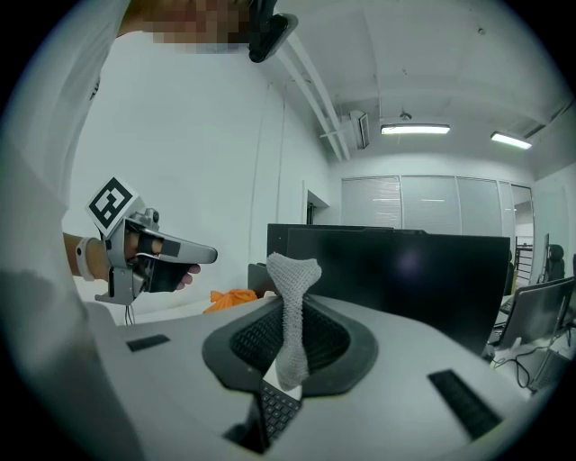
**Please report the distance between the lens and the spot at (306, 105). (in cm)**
189.2 cm.

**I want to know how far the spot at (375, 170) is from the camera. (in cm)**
237.8 cm.

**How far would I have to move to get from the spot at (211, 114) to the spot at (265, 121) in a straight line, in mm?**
579 mm.

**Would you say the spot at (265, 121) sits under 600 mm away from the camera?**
No.

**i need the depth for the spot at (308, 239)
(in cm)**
35.5 cm.

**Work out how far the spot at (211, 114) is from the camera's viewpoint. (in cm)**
65.9 cm.

